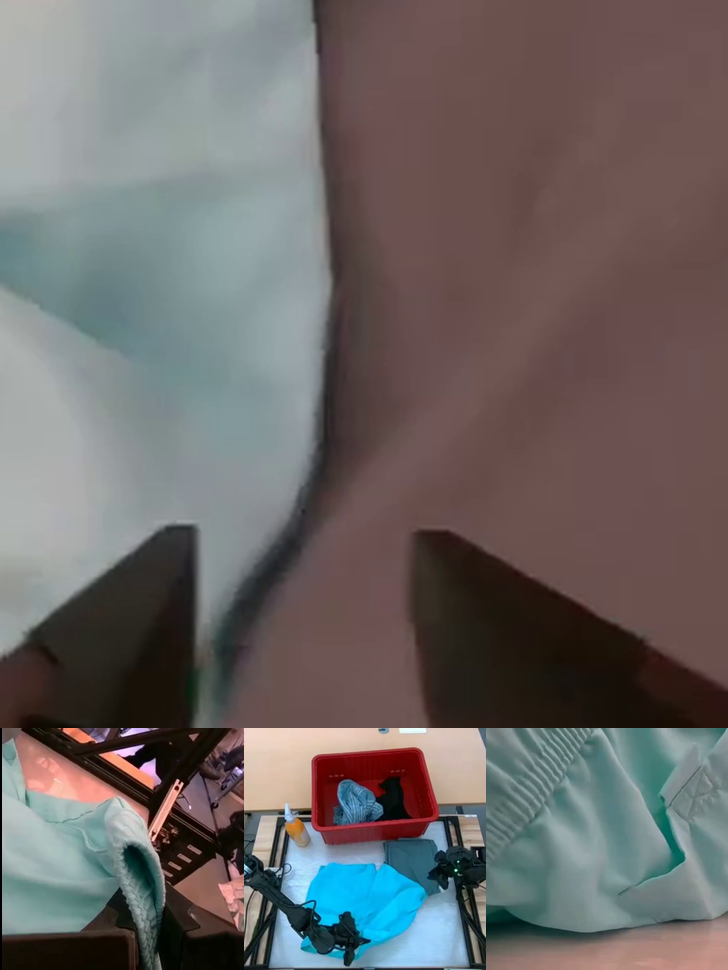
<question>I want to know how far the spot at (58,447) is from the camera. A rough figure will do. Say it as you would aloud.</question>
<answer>Eight inches</answer>
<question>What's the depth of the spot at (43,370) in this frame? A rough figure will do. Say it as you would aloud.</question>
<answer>Eight inches</answer>
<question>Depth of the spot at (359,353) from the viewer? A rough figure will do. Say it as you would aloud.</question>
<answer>Nine inches</answer>
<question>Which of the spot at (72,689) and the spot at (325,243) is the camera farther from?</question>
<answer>The spot at (325,243)</answer>
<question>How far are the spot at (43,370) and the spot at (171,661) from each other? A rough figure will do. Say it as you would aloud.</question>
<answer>Six inches</answer>
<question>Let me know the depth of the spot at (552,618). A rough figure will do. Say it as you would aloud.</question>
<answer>Three inches</answer>
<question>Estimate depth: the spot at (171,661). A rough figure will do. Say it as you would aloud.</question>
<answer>Three inches</answer>
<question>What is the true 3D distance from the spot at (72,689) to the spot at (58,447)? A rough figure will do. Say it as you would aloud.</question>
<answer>Six inches</answer>
